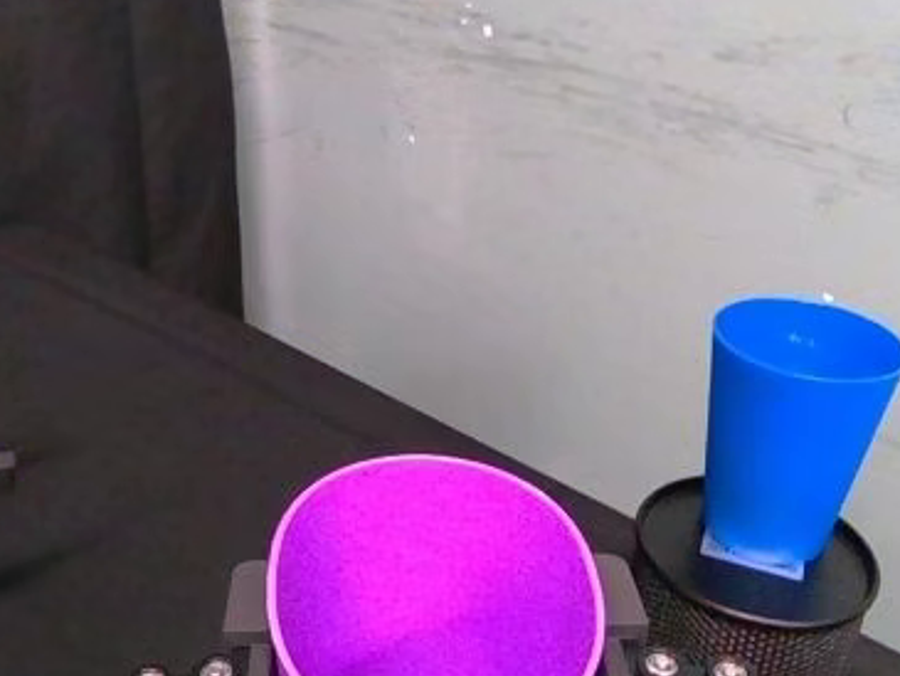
[INFO] real length of the blue cup @ x=773, y=479: 10 centimeters
[INFO] which farther the blue cup @ x=773, y=479 or the purple cup @ x=435, y=590: the blue cup
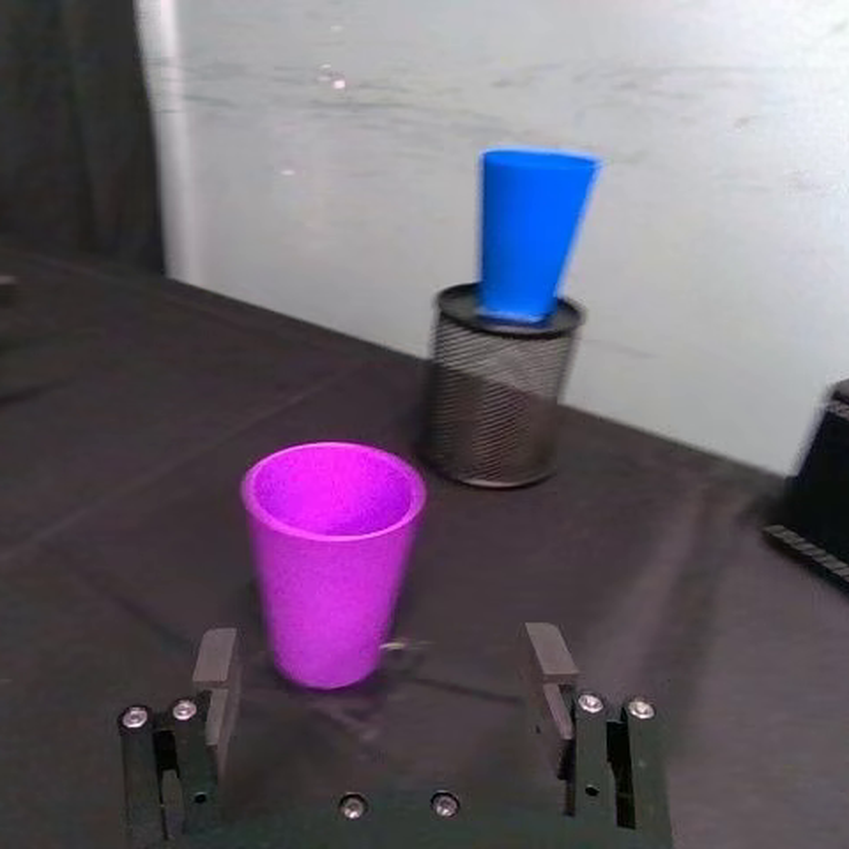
[INFO] real length of the purple cup @ x=333, y=508: 9 centimeters
[INFO] which farther the blue cup @ x=536, y=190 or the purple cup @ x=333, y=508: the blue cup
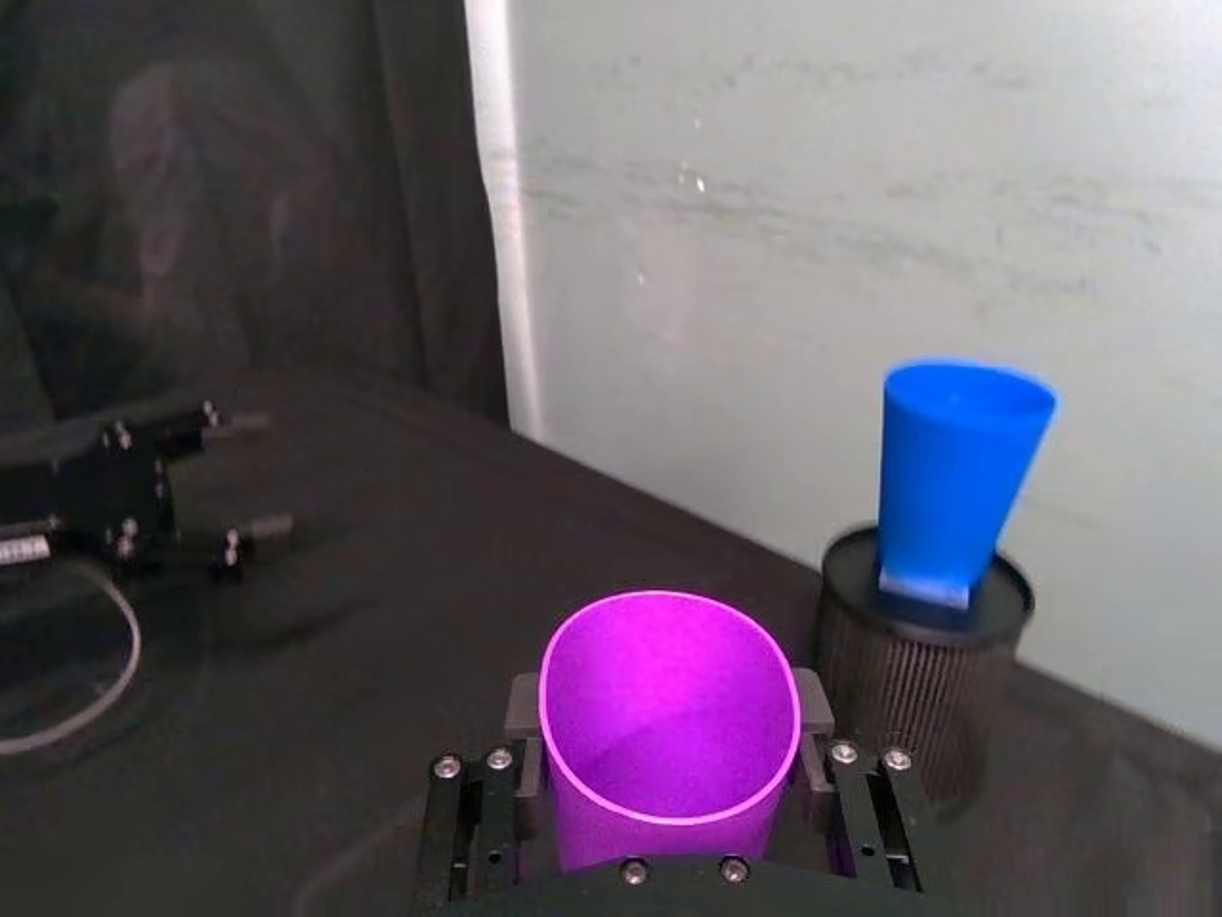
[INFO] which farther the blue cup @ x=965, y=425 or the purple cup @ x=669, y=692: the blue cup
